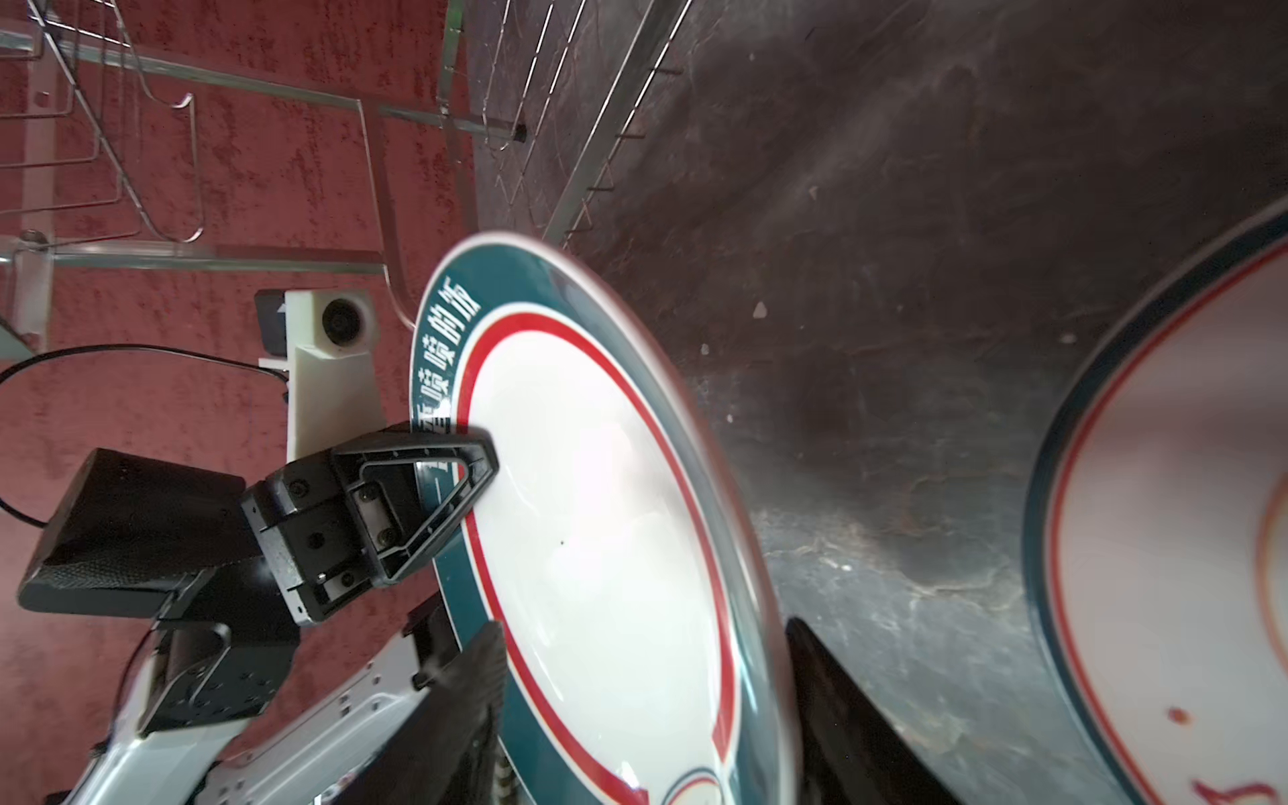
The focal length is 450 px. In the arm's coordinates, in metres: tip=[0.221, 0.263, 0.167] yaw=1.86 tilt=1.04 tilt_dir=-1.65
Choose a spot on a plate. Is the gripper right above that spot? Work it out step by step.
Plate: pixel (606, 551)
Going straight down, the gripper lands at: (961, 497)
Offset right in the picture: about -0.055 m
Offset up in the picture: about -0.010 m
Picture right, in the arm's axes = (cos(yaw), sin(yaw)) = (cos(1.86), sin(1.86)) = (-0.285, 0.958)
Picture up, in the arm's axes = (-sin(yaw), cos(yaw)) = (-0.958, -0.285)
Move = offset right * picture right + offset up * picture up = -0.055 * (-0.285, 0.958) + (-0.010) * (-0.958, -0.285) = (0.025, -0.050) m
New position = tip + move = (0.221, 0.263) + (0.025, -0.050) = (0.246, 0.213) m
Distance to move = sqrt(0.025^2 + (-0.050)^2) = 0.056 m
Lined up (within 0.02 m)? 0.056 >= 0.02, so no
